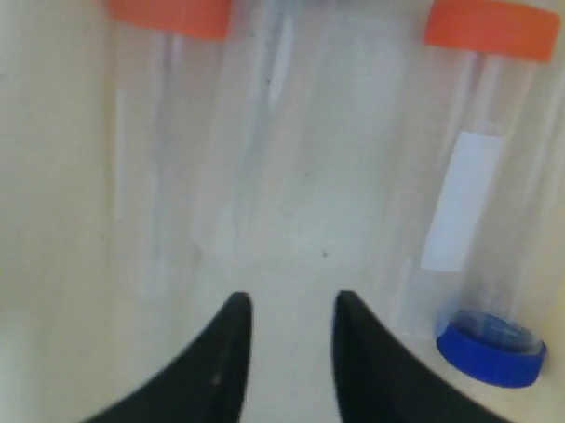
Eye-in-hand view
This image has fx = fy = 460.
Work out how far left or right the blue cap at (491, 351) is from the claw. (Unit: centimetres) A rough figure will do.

right 7

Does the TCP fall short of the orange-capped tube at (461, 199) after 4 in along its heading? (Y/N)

N

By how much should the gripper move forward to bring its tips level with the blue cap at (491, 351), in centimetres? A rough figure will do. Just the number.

3

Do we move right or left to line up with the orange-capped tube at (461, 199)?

right

